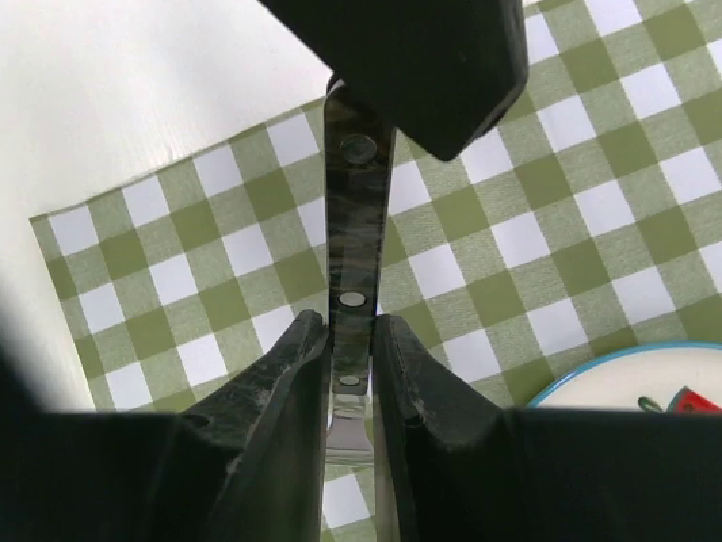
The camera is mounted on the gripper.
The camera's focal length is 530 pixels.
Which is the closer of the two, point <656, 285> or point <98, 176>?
Point <656, 285>.

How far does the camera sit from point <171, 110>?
Around 316 millimeters.

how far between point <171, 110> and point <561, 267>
Around 243 millimeters.

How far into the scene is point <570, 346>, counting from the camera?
Around 281 millimeters.

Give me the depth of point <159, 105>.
Around 317 millimeters.

